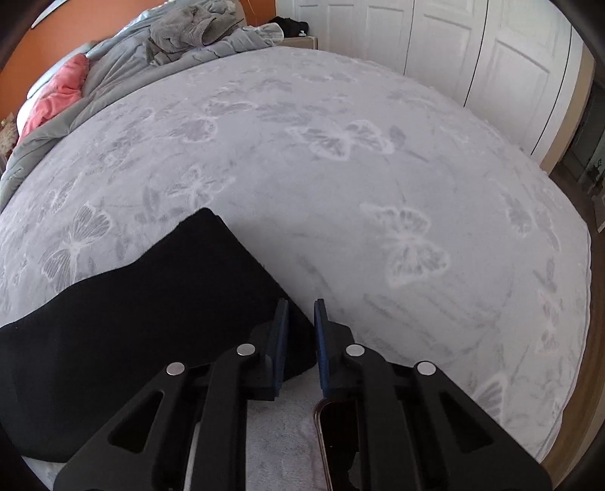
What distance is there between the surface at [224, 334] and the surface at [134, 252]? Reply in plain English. A string stretched from the surface at [224, 334] to the surface at [134, 252] would measure 0.120 m.
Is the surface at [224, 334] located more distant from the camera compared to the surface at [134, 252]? no
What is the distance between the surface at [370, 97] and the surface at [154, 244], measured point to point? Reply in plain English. Measured point to point, the surface at [370, 97] and the surface at [154, 244] are 0.387 m apart.
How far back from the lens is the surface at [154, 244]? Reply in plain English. Relative to the camera, the surface at [154, 244] sits at a depth of 0.156 m.
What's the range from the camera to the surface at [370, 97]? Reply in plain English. The surface at [370, 97] lies at roughly 0.331 m from the camera.
